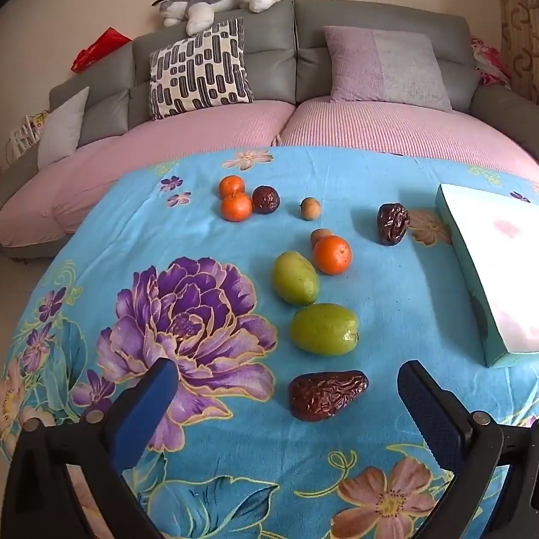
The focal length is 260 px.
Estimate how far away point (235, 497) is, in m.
0.126
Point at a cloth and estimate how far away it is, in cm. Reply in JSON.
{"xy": [155, 277], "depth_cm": 25.4}
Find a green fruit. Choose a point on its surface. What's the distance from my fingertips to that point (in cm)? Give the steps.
Where the fingertips would meet: at (285, 351), depth ≈ 13.1 cm
Green fruit: at (323, 328), depth ≈ 17.8 cm
Forward = object depth - fingertip depth = 17.8 - 13.1 = 4.7 cm
Right of the fingertips ≈ 2.6 cm
Down from the fingertips ≈ -0.4 cm
Straight-line distance = √(forward² + right² + down²) = √(4.7² + 2.6² + (-0.4)²) = 5.4 cm
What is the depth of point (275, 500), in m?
0.124
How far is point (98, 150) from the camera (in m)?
0.698
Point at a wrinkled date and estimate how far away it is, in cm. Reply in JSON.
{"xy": [318, 396], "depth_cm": 15.2}
